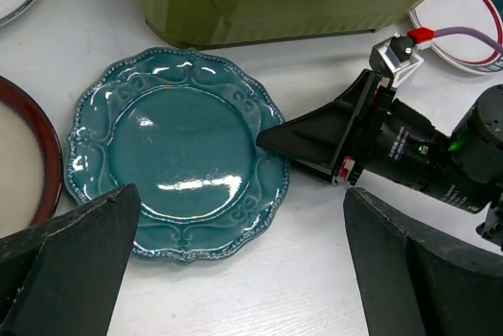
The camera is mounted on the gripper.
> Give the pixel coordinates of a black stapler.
No black stapler in view, so I can't say.
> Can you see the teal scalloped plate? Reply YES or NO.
YES.
